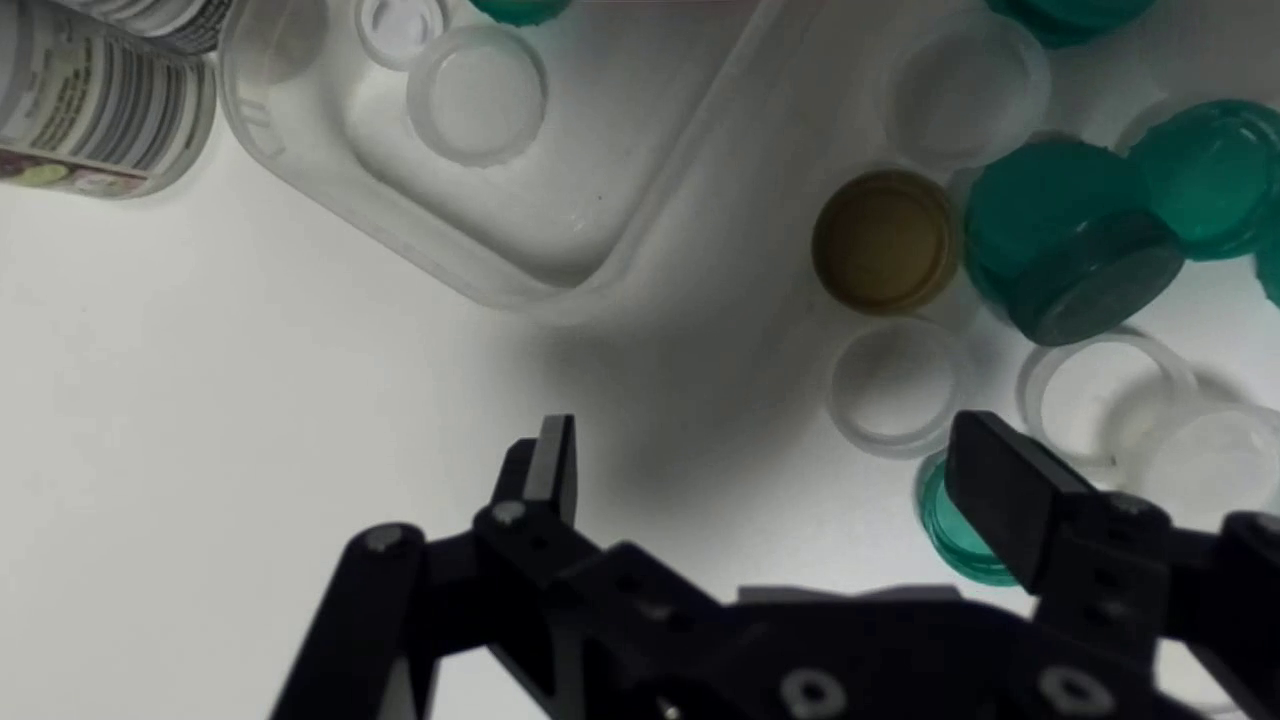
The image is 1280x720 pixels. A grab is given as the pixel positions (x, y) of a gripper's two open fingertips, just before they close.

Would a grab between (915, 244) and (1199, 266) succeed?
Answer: Yes

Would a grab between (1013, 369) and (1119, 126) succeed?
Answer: Yes

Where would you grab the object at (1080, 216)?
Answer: [[1010, 390], [1057, 92]]

